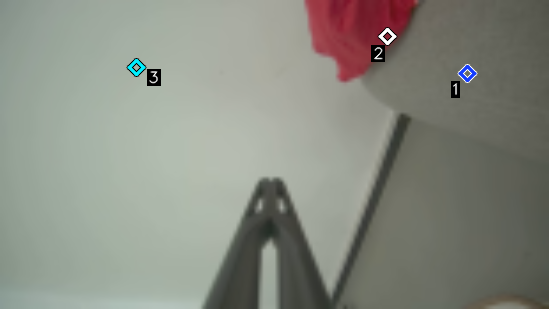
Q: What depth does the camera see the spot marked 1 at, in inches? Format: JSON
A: {"estimate_in": 6.4}
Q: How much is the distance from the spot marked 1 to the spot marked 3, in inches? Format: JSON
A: {"estimate_in": 26.7}
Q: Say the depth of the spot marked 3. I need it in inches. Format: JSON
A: {"estimate_in": 21.6}
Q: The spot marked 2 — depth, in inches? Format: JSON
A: {"estimate_in": 8.7}
